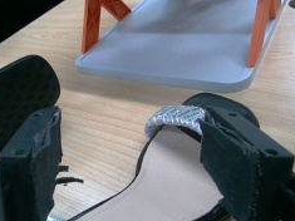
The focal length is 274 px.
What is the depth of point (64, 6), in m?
0.673
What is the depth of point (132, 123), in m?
0.287
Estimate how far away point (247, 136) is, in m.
0.079
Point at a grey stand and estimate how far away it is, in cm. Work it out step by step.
Location: (193, 35)
Endpoints: (83, 26), (275, 26)
Apparent span = 275 - 83 = 192 px
Physical span ≈ 25.6 cm
Depth = focal length × physical span / apparent span = 274 × 25.6 / 192 = 36.5 cm
